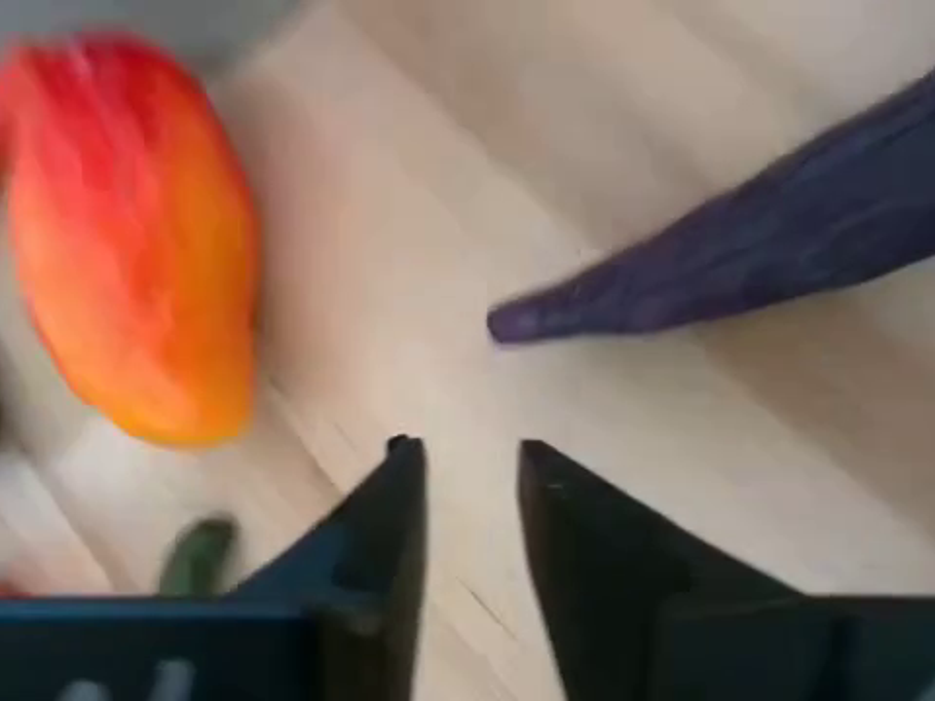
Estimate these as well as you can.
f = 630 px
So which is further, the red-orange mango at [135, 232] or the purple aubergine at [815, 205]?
the red-orange mango
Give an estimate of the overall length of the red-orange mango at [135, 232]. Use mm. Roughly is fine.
114 mm
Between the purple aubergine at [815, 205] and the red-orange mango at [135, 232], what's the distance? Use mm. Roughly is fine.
157 mm
